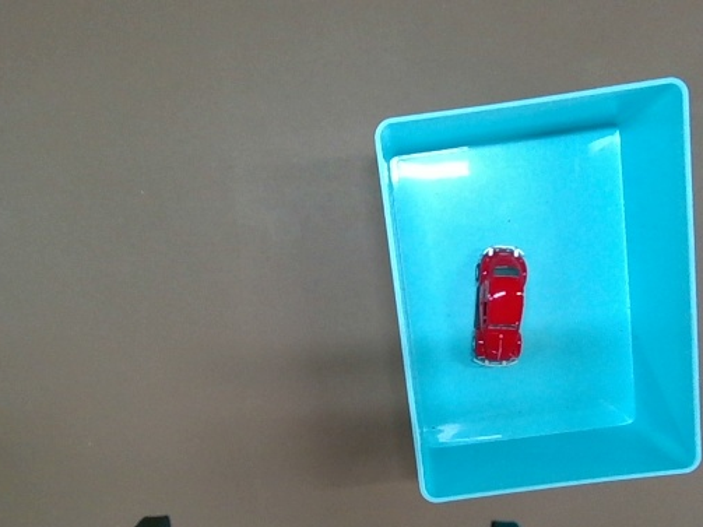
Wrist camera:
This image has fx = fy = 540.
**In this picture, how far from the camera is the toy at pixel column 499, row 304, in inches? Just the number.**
20

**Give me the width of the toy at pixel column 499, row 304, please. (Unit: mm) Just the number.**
43

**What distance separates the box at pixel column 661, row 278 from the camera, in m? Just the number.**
0.47

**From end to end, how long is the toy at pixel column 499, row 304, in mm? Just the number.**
109

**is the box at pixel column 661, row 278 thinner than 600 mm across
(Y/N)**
Y

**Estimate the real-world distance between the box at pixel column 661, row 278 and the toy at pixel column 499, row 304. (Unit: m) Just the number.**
0.14

